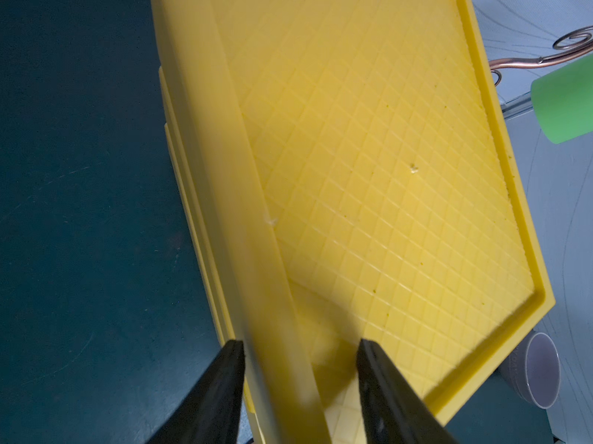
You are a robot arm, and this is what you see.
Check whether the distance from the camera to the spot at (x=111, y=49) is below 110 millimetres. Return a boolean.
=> false
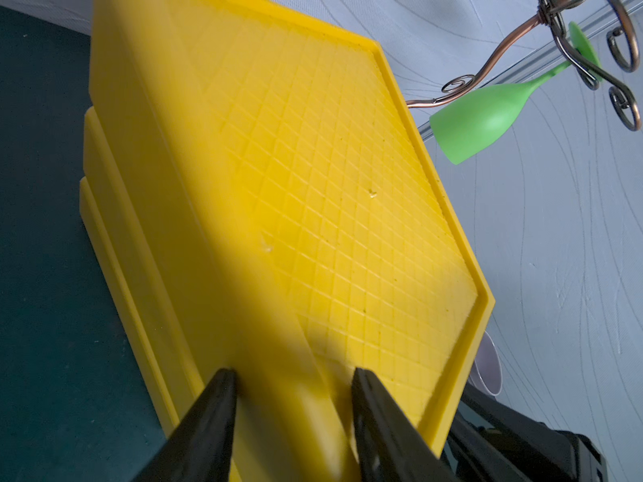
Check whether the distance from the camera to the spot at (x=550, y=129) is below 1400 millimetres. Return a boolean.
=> true
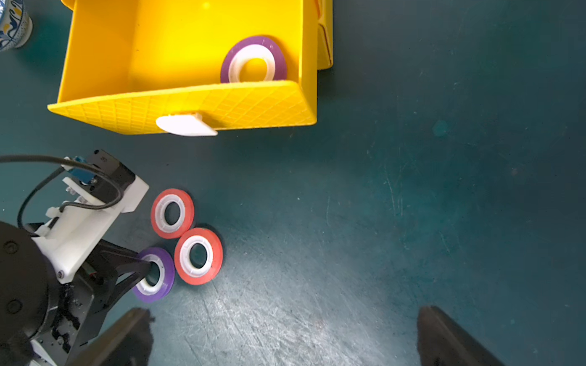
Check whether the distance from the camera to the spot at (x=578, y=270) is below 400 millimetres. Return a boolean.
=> true
